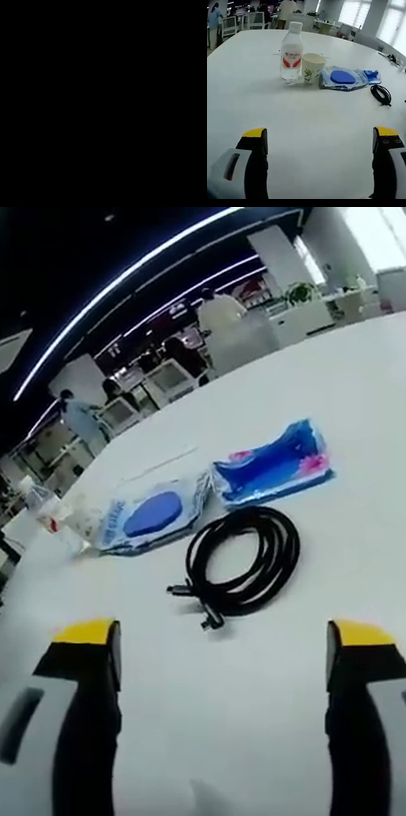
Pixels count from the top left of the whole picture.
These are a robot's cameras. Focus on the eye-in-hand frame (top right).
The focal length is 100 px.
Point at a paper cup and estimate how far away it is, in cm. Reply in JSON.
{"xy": [314, 67], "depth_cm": 27.0}
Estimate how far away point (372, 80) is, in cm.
44.5
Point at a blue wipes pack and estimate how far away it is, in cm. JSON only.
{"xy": [345, 78], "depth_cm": 37.1}
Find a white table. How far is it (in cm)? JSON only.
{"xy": [236, 96], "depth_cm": 19.9}
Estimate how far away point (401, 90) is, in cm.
49.0
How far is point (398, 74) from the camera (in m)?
0.758
